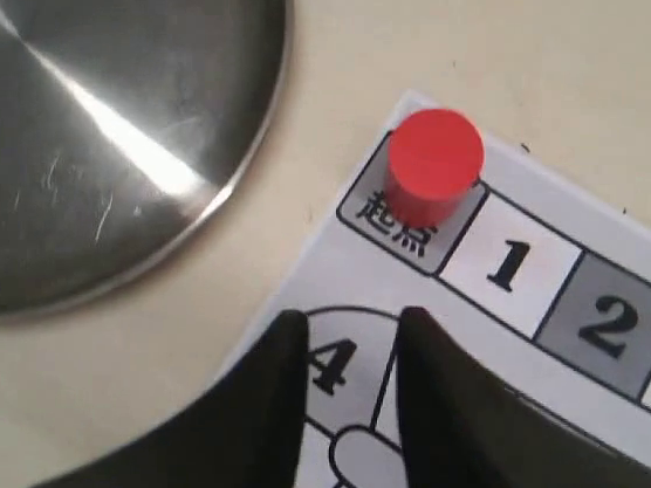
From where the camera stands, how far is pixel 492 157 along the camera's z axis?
0.850ft

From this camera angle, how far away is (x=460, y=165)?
203 mm

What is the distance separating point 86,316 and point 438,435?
210 mm

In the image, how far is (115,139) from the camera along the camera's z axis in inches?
10.35

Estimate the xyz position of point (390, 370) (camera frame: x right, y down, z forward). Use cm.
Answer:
(2.7, 5.3, 24.6)

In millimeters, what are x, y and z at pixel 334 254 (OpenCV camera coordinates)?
(4, 5, 256)

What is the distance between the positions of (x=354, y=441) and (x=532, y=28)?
204 mm

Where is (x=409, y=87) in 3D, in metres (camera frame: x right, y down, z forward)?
(0.039, -0.073, 0.267)

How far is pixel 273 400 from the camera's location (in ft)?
0.267

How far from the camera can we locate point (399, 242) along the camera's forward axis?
0.837ft

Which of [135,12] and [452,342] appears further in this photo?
[135,12]

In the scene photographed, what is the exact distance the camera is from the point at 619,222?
25.1 centimetres

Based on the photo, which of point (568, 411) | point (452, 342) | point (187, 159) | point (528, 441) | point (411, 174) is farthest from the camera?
point (187, 159)

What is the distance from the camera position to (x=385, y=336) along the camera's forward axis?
0.249 metres

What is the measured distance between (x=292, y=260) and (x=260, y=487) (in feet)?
0.627

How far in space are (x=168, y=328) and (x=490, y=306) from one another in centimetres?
13.9

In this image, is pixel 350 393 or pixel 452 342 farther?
pixel 350 393

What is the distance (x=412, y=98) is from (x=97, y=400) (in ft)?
0.629

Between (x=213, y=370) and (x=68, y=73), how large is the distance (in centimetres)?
15.2

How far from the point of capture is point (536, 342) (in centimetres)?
24.5

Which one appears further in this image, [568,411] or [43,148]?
[43,148]

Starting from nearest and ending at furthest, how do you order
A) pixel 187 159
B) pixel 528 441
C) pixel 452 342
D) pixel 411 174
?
pixel 528 441 < pixel 452 342 < pixel 411 174 < pixel 187 159

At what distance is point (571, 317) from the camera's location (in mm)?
246
